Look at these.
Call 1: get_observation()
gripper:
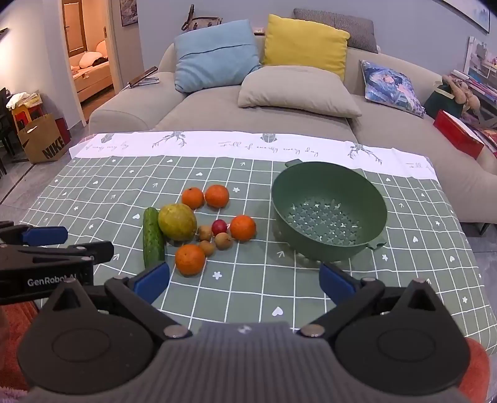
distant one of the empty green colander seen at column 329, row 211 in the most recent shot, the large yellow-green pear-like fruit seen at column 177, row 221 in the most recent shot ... empty green colander
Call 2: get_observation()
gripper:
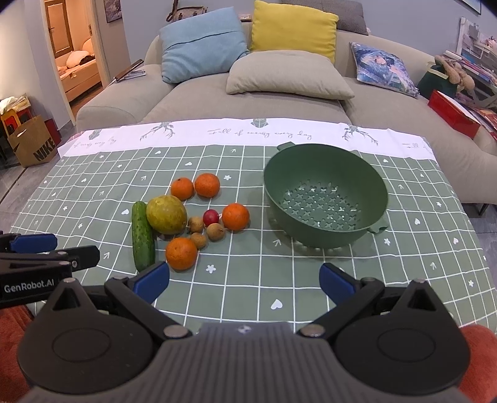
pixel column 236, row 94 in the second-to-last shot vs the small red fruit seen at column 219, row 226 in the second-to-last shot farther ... pixel column 236, row 94 in the second-to-last shot
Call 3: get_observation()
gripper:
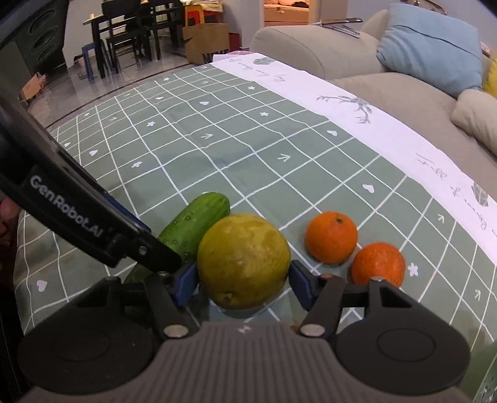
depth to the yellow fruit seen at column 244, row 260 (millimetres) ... 112
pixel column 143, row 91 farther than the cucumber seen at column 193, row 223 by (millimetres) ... 263
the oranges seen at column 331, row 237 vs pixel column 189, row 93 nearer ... oranges seen at column 331, row 237
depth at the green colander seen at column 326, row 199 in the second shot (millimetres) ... 407
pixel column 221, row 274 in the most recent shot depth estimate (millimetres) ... 112
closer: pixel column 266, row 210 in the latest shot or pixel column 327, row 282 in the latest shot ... pixel column 327, row 282 in the latest shot
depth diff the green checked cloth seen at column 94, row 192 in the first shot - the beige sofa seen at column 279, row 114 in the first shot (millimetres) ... -256
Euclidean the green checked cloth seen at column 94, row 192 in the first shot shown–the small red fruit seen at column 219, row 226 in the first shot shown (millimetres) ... 354
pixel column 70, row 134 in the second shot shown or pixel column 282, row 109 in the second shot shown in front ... pixel column 282, row 109 in the second shot shown
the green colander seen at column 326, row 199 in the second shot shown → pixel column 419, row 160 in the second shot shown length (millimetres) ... 349
